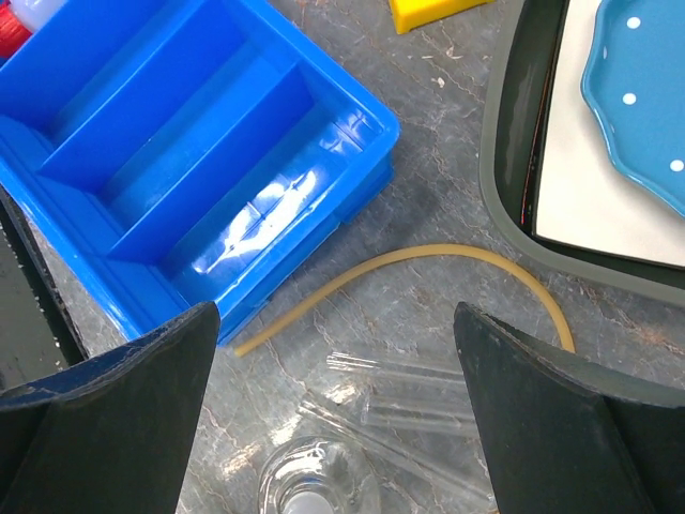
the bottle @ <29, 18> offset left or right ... Left: 23.6 cm.
